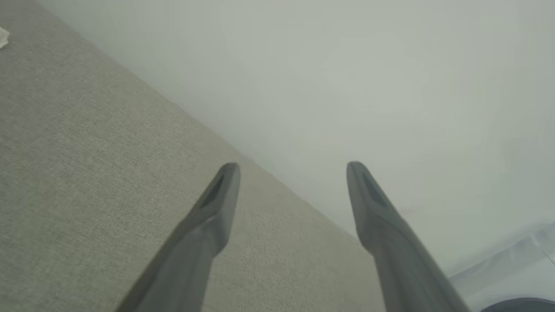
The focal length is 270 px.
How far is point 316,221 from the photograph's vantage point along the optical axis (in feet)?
1.726

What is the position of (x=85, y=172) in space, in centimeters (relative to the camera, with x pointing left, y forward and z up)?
(16.2, 24.1, -1.4)

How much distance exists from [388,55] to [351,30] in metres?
0.106

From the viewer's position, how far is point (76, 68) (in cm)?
32.1

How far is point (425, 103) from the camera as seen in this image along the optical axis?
0.645 meters

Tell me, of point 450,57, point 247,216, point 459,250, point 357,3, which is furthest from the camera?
point 459,250

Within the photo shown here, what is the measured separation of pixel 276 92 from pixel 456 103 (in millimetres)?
464

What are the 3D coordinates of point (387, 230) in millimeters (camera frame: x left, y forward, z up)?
(-30, 72, -20)

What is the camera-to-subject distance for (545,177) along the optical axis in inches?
31.08

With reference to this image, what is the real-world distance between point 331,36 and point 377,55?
0.372 ft

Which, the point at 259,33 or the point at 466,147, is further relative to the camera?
the point at 466,147

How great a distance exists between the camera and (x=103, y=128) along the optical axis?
0.288 meters

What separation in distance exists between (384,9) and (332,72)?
161 millimetres

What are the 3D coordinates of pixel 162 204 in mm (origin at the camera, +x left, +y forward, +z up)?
(113, 279, -48)

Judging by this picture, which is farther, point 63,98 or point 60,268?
point 63,98

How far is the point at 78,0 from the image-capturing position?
487 mm

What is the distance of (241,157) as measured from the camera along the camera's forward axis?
479 mm

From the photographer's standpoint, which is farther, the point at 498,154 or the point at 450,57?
the point at 498,154

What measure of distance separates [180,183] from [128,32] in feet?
1.227

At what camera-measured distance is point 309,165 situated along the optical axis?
715 mm

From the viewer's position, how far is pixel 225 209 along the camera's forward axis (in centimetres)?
8.9

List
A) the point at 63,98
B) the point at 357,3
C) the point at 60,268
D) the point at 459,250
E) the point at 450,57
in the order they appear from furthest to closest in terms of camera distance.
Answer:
the point at 459,250 → the point at 450,57 → the point at 357,3 → the point at 63,98 → the point at 60,268

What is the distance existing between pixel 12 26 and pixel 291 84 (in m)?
0.435
